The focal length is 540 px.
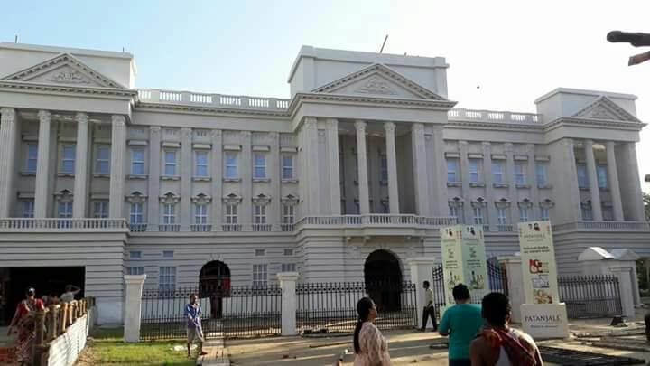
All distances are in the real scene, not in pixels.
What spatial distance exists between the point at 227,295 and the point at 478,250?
570 inches

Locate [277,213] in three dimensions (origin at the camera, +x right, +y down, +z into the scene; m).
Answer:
(-3.06, 1.98, 34.78)

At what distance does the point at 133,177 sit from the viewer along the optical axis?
109 ft

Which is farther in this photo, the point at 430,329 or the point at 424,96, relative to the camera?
the point at 424,96

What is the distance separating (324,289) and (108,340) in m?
8.25

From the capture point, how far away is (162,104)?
110 feet

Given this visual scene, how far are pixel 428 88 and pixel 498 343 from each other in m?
33.2

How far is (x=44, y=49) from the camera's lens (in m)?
30.5

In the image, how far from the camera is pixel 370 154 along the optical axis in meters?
37.5

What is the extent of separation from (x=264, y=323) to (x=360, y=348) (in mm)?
18075

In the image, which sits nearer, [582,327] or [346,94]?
[582,327]

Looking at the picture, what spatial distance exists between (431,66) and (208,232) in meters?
18.3

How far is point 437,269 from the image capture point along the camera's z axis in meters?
22.0

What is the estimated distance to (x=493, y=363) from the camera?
401 centimetres

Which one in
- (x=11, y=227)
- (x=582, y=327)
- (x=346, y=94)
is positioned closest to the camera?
(x=582, y=327)

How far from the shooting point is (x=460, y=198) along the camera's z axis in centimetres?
3900

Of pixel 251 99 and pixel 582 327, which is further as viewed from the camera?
pixel 251 99

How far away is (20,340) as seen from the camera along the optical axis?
11391mm

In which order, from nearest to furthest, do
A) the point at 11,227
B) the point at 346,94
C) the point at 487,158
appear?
1. the point at 11,227
2. the point at 346,94
3. the point at 487,158

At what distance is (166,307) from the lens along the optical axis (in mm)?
27812

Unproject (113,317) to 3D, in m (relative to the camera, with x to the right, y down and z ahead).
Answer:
(-11.21, 7.12, 28.52)

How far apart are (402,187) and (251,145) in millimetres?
10751

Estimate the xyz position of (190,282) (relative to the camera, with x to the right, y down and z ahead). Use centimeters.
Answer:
(-812, 598, 3241)
